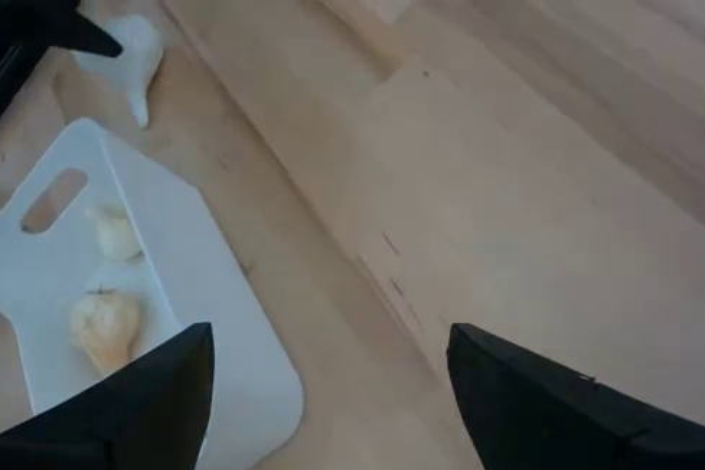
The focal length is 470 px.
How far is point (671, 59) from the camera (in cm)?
18.0
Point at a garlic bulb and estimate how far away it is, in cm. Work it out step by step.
Position in the image: (107, 310)
Endpoints: (71, 333), (136, 333)
Size in pixels = 136 − 71 = 65 px
Physical size ≈ 3.7 cm
Depth = focal length × physical size ÷ size in pixels = 470 × 3.7 ÷ 65 = 26.8 cm
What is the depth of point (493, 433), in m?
0.087
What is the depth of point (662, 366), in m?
0.162
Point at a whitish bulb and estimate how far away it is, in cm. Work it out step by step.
Position in the image: (130, 69)
Endpoints: (116, 83), (161, 38)
Size in pixels = √((161 − 116)² + (83 − 38)²) = 64 px
Physical size ≈ 4.8 cm
Depth = focal length × physical size ÷ size in pixels = 470 × 4.8 ÷ 64 = 35.2 cm
